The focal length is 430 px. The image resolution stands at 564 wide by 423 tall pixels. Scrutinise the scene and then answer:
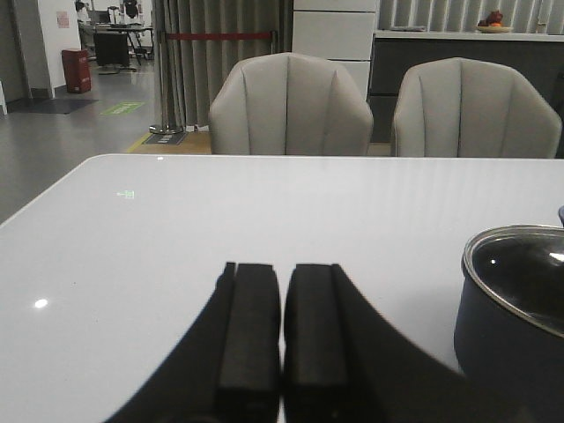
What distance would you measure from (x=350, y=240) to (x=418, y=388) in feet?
1.623

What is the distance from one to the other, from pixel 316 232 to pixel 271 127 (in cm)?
79.5

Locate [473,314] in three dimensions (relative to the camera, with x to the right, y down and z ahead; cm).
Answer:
(13.8, 8.8, 31.4)

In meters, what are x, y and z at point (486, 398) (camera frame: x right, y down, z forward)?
(0.030, 0.030, 0.064)

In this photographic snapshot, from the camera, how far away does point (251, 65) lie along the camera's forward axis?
51.39 inches

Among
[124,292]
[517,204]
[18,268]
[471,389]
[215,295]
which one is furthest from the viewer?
[517,204]

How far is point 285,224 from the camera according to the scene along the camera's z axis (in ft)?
1.949

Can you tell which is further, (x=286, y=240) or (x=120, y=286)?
(x=286, y=240)

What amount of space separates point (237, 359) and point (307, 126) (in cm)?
126.7

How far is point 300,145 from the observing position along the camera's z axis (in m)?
1.337

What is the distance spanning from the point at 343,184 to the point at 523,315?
0.482 meters

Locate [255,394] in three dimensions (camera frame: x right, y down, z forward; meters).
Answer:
(-0.005, 0.033, 0.071)

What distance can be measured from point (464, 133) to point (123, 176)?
3.325ft

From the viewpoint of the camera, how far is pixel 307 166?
2.723ft

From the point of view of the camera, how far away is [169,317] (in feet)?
1.327

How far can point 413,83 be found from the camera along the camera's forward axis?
1.270 metres

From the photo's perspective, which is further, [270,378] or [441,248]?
[441,248]

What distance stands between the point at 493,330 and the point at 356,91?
3.445ft

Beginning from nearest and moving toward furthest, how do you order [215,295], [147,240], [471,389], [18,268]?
[471,389], [215,295], [18,268], [147,240]

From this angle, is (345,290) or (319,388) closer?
(319,388)

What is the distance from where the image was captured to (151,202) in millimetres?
649

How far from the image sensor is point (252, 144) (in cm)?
131.4

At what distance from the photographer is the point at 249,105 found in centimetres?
128.9
